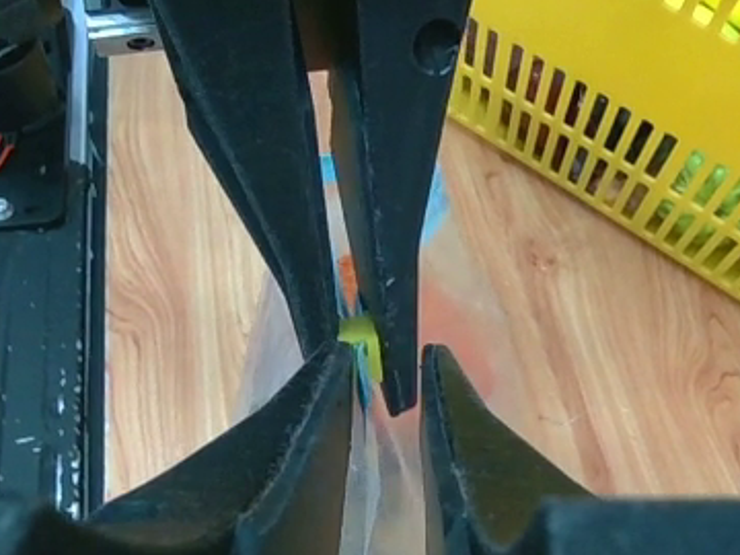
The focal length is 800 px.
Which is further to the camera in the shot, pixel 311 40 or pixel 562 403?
pixel 562 403

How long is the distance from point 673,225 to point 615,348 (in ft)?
0.283

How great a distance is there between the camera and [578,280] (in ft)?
1.681

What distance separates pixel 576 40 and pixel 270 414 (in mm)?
377

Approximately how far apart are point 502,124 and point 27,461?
0.356m

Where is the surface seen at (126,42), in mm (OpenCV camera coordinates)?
(-52, -50, 172)

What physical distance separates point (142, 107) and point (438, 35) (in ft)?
1.587

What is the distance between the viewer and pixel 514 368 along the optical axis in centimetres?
47.8

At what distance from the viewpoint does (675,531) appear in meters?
0.032

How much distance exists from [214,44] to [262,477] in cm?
6.4

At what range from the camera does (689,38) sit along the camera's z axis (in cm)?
37.7

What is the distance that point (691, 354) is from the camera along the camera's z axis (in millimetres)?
487

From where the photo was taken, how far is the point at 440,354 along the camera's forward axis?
134 mm

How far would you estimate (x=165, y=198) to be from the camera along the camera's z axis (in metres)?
0.530

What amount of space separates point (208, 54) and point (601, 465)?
1.284 ft

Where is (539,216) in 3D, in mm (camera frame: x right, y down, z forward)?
(116, -41, 538)

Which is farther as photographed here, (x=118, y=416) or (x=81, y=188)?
(x=81, y=188)

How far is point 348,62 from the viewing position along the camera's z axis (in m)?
0.126

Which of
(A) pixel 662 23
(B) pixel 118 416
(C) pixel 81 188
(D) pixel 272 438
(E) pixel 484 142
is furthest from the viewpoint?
(E) pixel 484 142

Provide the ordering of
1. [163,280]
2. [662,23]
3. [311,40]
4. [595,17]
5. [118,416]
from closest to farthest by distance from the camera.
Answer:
[311,40], [662,23], [595,17], [118,416], [163,280]

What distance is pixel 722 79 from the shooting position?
1.254 ft

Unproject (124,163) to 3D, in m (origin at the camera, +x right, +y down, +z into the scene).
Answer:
(-0.164, -0.077, 0.543)

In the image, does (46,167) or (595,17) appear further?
(46,167)
